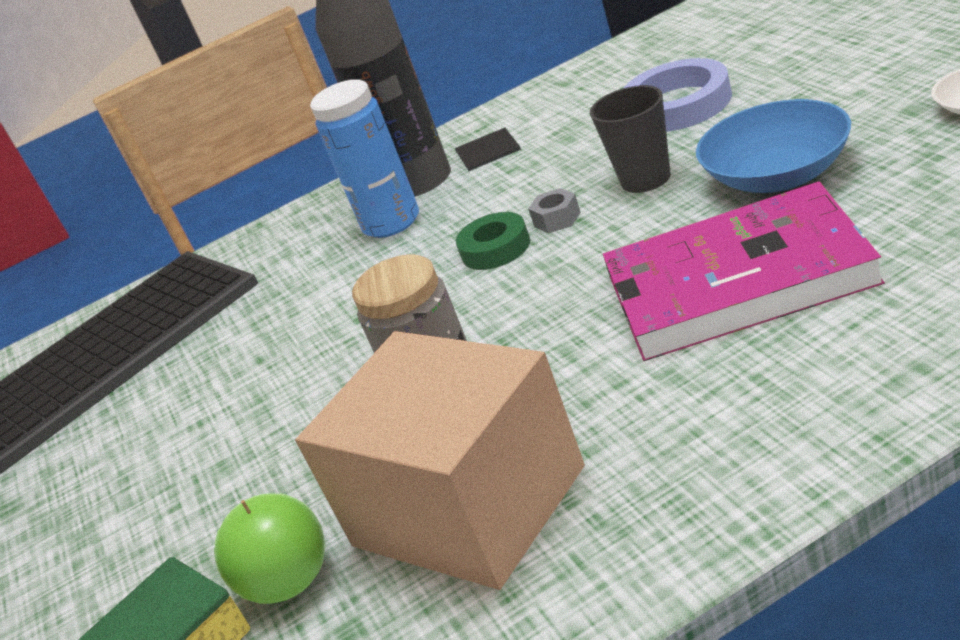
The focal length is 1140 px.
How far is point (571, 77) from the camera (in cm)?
128.6
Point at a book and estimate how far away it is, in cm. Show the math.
Pixel: (740, 270)
Edges: (622, 308), (859, 230)
Size in pixels = sqrt((859 - 622)**2 + (308 - 230)**2) = 250 px
Real size ~ 18.3 cm
Distance = focal length * real size / size in pixels = 1140 * 18.3 / 250 = 83.4 cm
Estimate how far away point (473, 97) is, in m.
3.794
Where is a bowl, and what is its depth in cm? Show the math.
Pixel: (774, 144)
Edges: (701, 165), (850, 127)
Size in pixels = sqrt((850 - 701)**2 + (165 - 127)**2) = 154 px
Real size ~ 12.5 cm
Distance = focal length * real size / size in pixels = 1140 * 12.5 / 154 = 92.5 cm
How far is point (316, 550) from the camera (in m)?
0.726
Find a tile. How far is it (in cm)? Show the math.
Pixel: (487, 149)
Edges: (461, 159), (513, 138)
Size in pixels = sqrt((513 - 461)**2 + (159 - 138)**2) = 56 px
Real size ~ 5.9 cm
Distance = focal length * real size / size in pixels = 1140 * 5.9 / 56 = 120.1 cm
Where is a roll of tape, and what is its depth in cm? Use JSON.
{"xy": [686, 78], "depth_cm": 116.7}
